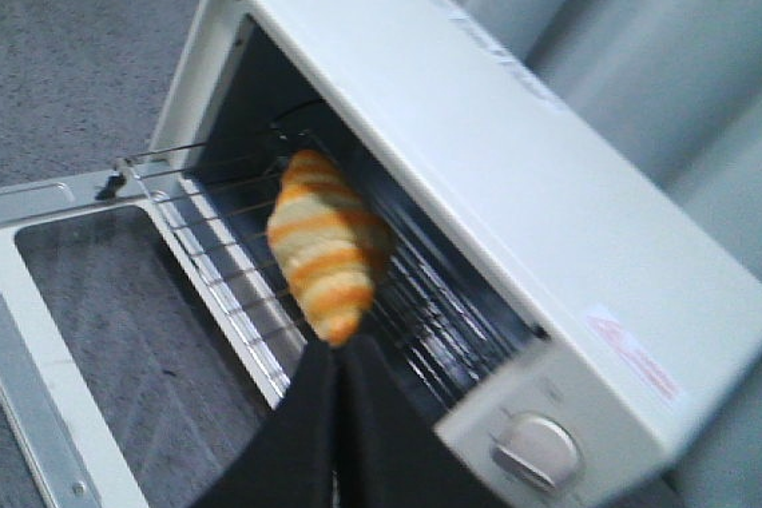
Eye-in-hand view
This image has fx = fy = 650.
Operator: Could you estimate how far the bread @ (330, 245) is from the camera, in centimeters?
Robot: 39.3
Operator: The bread @ (330, 245): how wide, in centimeters?
Robot: 9.1
